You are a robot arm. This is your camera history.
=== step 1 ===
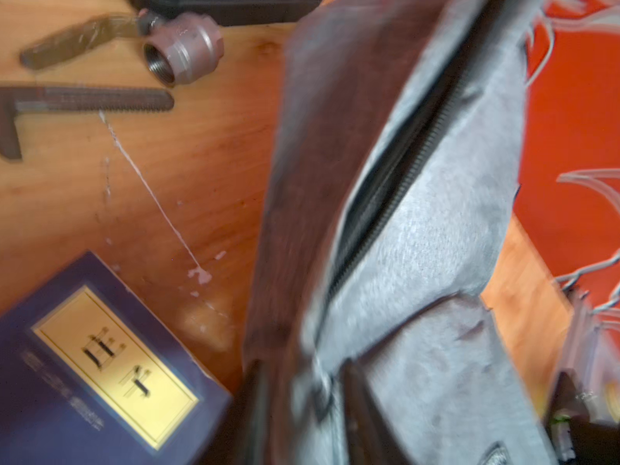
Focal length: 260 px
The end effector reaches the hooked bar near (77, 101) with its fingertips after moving 0.167 meters to the left, 0.077 meters up and 0.157 meters forward.
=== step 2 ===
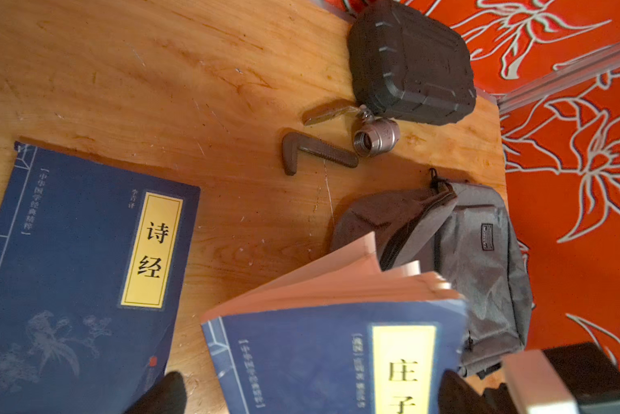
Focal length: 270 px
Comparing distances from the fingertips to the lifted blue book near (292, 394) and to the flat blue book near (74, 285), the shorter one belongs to the lifted blue book.
